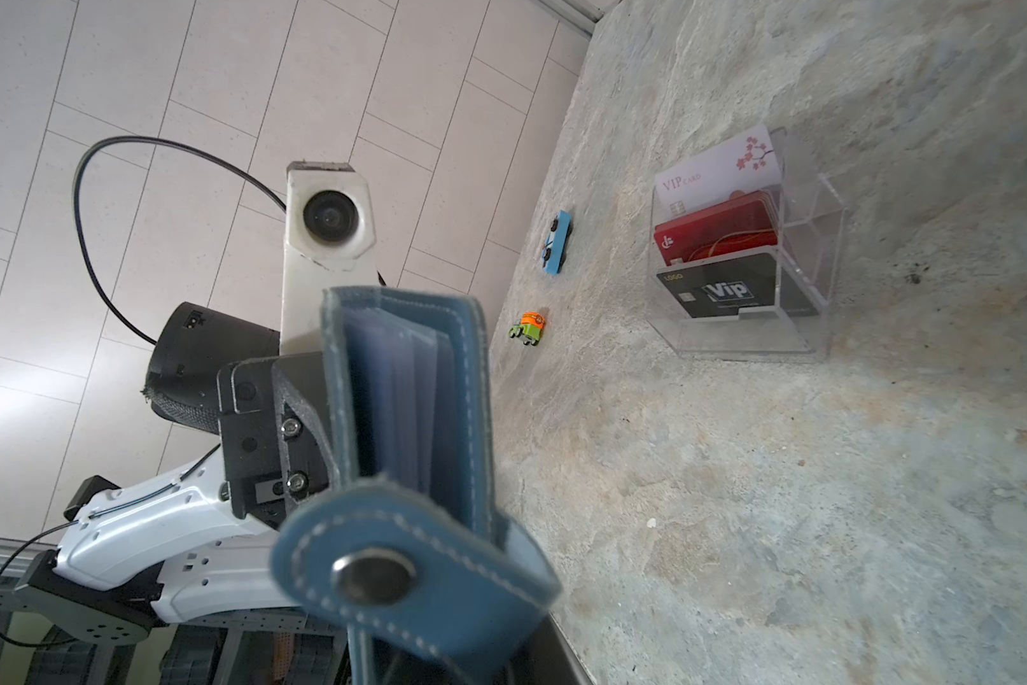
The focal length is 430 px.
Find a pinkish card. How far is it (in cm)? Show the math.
Position in the image: (733, 169)
Edge pixels: (657, 193), (774, 152)
Size in the image = sqrt((774 - 657)**2 + (193 - 152)**2) = 124 px
Physical size ~ 8.2 cm
Depth = focal length * physical size / size in the image = 430 * 8.2 / 124 = 28.4 cm
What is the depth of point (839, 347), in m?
0.248
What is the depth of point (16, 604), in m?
0.317
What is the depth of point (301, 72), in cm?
65.0
